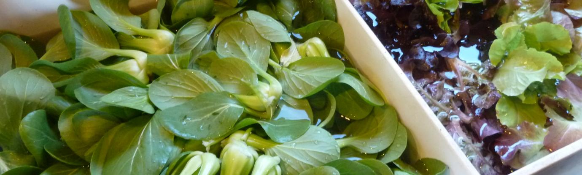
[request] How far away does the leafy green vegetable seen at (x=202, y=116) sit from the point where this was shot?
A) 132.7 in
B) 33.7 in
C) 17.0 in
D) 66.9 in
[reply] C)
